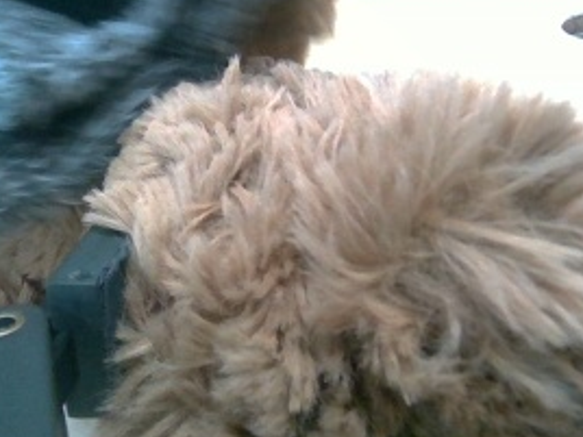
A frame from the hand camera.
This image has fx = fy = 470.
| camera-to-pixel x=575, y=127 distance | 7.3 centimeters |
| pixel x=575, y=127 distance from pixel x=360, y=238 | 3.8 centimeters |
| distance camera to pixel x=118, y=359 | 7.4 centimeters |
